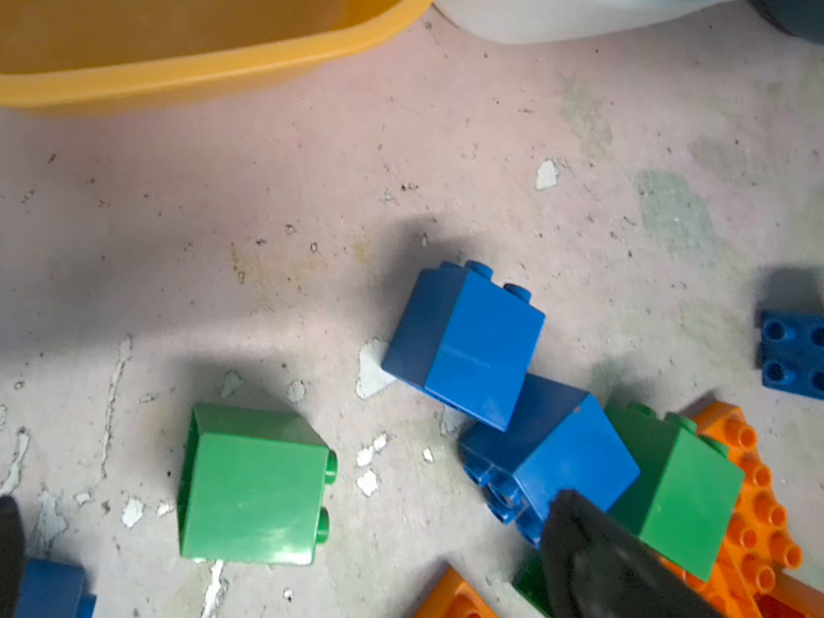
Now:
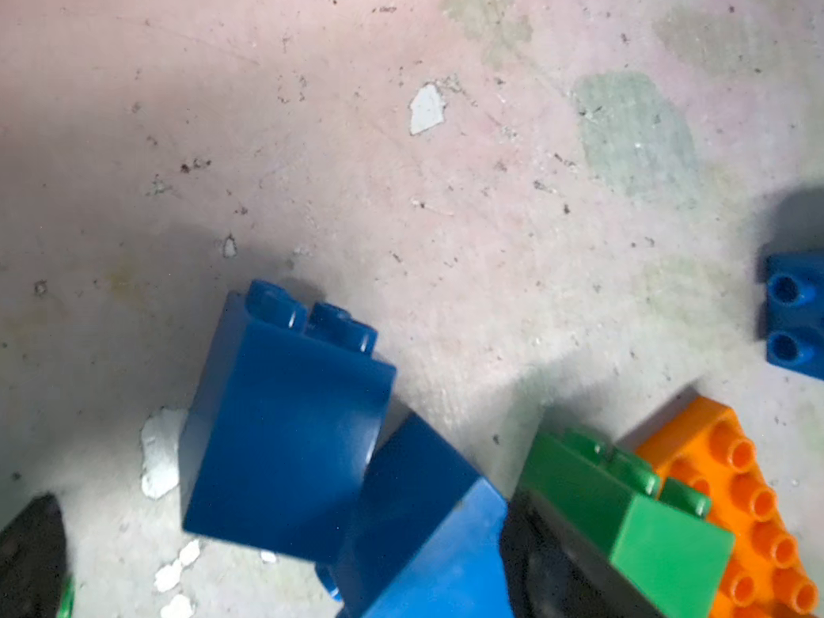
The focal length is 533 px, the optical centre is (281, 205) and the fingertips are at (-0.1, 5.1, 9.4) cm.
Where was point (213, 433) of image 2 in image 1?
[446, 331]
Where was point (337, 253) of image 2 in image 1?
[487, 257]
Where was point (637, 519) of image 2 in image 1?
[681, 451]
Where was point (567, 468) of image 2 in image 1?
[631, 421]
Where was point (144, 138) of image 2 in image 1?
[382, 165]
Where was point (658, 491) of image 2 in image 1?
[696, 432]
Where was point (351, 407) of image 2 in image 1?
[519, 333]
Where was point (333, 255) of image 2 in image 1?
[484, 257]
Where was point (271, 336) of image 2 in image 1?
[479, 281]
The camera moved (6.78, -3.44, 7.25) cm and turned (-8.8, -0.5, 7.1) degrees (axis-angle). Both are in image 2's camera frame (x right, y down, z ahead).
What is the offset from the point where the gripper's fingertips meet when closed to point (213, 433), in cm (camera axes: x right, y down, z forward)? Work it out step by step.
In image 1: (446, 331)
Lens distortion: small
With the camera's turn undone = (446, 331) rotated by (8.8, 0.5, -7.1) degrees = (457, 226)
Disparity in x = 457 - 213 = 244 px
Pixels from centre = 457 - 281 = 176 px
Depth = (focal length * move right - pixels from centre * move ahead) / disparity = (533 * 6.78 - 176 * 7.25) / 244 = (3613.74 - 1276) / 244 = 2337.74 / 244 = 9.6 cm
Right of the camera: about -1.2 cm
Down from the camera: about 3.8 cm
From the fingertips = (right, down, depth) - fingertips = (-1.2, 3.8, 9.6) - (-0.1, 5.1, 9.4) = (-1.1, -1.3, 0.2) cm
Is that point where the fingertips would close? maybe
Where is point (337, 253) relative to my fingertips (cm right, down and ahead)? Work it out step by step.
In image 1: (487, 257)
Lens distortion: small
With the camera's turn undone = (487, 257) rotated by (8.8, 0.5, -7.1) degrees = (492, 149)
Disparity in x = 492 - 337 = 155 px
Pixels from centre = 492 - 281 = 211 px
Depth = (focal length * move right - pixels from centre * move ahead) / disparity = (533 * 6.78 - 211 * 7.25) / 155 = (3613.74 - 1529.75) / 155 = 2083.99 / 155 = 13.4 cm
Right of the camera = (x - centre x) * depth / focal length = (337 - 281) * 13.4 / 533 = 1.4 cm
Down from the camera = (y - centre y) * depth / focal length = (253 - 205) * 13.4 / 533 = 1.2 cm
From the fingertips = (right, down, depth) - fingertips = (1.4, 1.2, 13.4) - (-0.1, 5.1, 9.4) = (1.5, -3.9, 4.0) cm
Is that point where the fingertips would close? no
